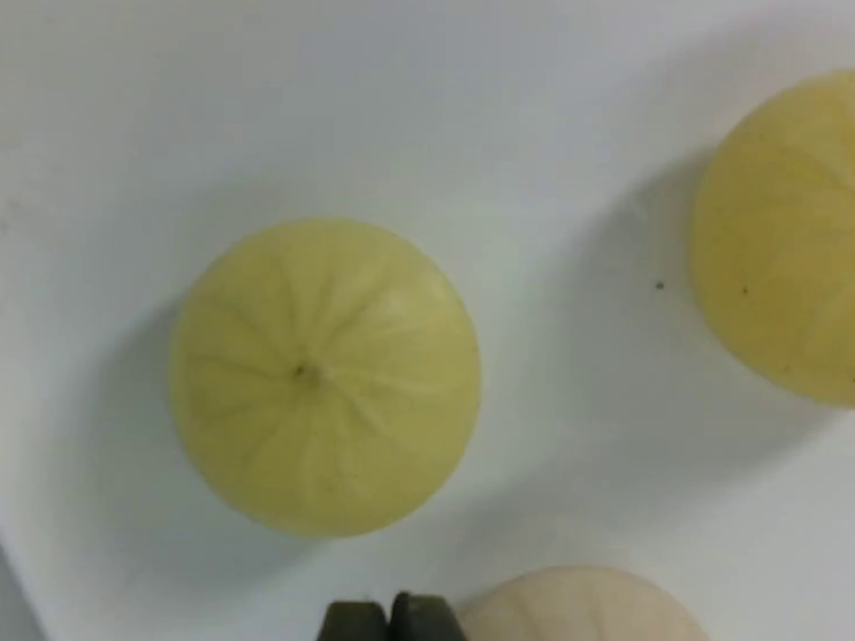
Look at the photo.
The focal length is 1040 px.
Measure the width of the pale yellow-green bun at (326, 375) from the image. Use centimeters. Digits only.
5.4

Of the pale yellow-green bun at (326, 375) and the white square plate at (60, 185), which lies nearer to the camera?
pale yellow-green bun

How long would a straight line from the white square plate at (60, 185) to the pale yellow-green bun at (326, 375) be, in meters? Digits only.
0.073

